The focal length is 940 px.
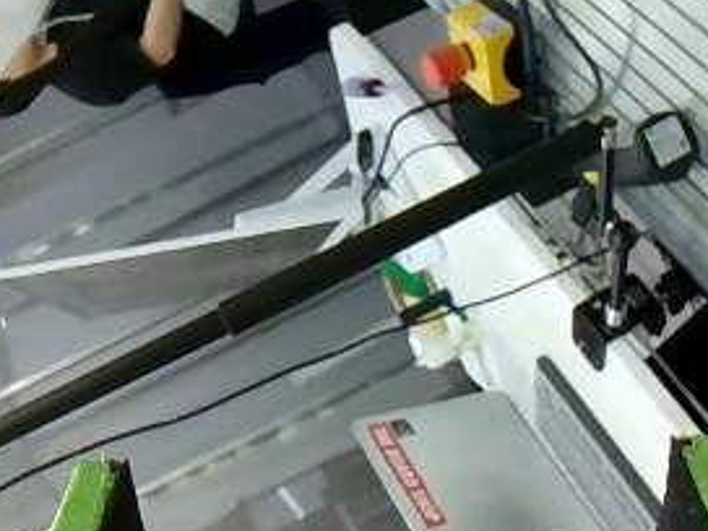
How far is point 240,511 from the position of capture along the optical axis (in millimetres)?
2738

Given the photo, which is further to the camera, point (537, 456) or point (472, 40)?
point (537, 456)

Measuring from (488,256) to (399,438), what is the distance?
0.789 feet

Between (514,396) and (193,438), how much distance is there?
195.6cm

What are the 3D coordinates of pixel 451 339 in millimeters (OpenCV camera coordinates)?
(125, 95, 1204)

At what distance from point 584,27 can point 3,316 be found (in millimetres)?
2796

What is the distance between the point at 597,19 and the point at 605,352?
0.28 metres

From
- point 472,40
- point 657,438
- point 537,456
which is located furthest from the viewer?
point 537,456

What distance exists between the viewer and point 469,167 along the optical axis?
91.0 centimetres

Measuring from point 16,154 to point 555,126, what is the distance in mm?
3194

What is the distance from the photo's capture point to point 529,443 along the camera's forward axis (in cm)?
106.8

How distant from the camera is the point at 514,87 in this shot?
0.88 metres

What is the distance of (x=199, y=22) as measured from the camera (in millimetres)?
2655

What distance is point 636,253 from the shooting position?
2.752ft

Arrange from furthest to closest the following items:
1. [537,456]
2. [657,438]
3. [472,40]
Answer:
[537,456] → [472,40] → [657,438]

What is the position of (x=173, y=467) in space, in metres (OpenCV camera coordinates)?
(-0.554, 0.622, 2.833)

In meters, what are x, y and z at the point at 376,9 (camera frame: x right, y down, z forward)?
(0.058, -0.663, 2.390)

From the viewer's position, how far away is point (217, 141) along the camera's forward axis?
3666mm

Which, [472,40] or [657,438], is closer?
[657,438]

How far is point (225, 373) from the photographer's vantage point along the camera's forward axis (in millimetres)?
2979

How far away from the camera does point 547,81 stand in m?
0.88

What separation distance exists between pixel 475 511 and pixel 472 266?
0.26 m
